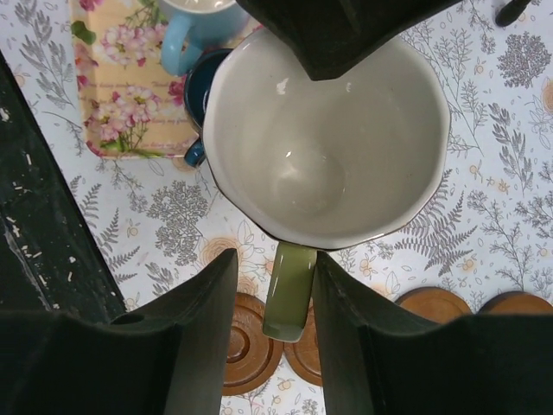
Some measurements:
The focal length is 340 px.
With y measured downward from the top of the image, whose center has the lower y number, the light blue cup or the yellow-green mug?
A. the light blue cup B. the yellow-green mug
A. the light blue cup
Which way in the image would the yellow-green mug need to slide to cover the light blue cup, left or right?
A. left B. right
A. left
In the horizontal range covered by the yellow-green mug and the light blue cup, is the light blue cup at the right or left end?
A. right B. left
B. left
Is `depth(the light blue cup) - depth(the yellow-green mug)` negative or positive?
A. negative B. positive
B. positive
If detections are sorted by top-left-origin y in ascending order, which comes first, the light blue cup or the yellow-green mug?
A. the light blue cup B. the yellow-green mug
A. the light blue cup
